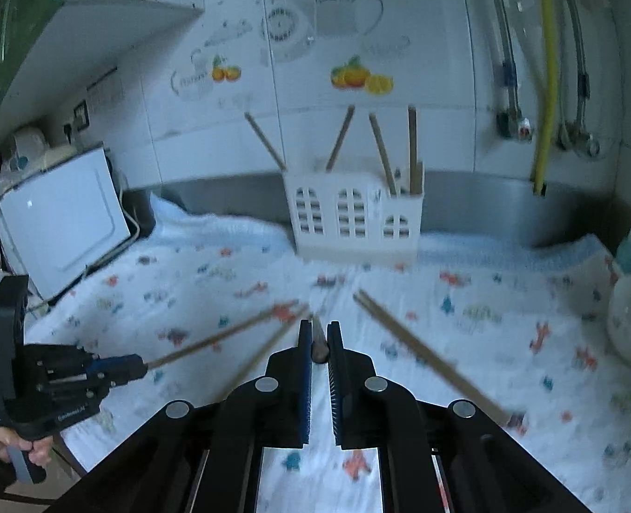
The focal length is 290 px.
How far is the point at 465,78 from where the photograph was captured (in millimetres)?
333

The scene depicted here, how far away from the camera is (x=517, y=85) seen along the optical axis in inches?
11.97

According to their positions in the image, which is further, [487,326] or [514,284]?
[514,284]

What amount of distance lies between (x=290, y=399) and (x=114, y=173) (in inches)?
31.10

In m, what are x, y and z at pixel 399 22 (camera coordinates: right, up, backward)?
(0.128, 0.357, -0.315)

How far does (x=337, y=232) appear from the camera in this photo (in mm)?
407

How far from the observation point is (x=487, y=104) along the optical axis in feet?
1.123

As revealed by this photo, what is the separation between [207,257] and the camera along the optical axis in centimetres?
49.1

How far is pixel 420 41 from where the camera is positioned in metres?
0.323

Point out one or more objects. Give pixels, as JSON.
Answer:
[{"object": "white appliance", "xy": [61, 220]}, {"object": "yellow hose", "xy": [551, 58]}]

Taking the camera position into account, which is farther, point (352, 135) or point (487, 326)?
point (352, 135)

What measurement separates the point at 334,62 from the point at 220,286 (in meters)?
0.393

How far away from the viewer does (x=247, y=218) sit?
0.545 meters

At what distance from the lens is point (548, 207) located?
1.195ft

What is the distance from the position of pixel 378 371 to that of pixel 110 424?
29.4cm

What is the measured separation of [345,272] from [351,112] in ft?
0.815

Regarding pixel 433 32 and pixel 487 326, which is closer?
pixel 487 326

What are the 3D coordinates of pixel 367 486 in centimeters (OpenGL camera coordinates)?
(3.9, -17.4, -16.3)
